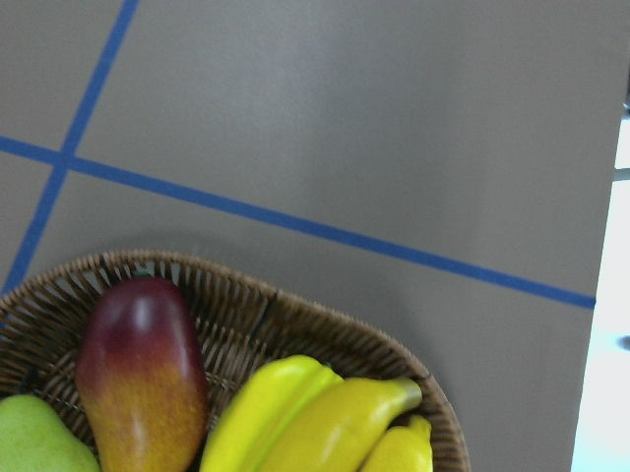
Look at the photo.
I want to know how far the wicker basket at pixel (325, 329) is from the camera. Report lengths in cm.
27.7 cm
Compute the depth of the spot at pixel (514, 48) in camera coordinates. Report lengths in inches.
14.2 in
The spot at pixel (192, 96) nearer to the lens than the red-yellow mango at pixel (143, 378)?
No
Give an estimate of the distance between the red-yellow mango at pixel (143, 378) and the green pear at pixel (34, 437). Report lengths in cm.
6.1 cm
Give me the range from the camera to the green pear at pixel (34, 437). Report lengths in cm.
22.5 cm
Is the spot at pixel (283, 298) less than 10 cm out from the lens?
No
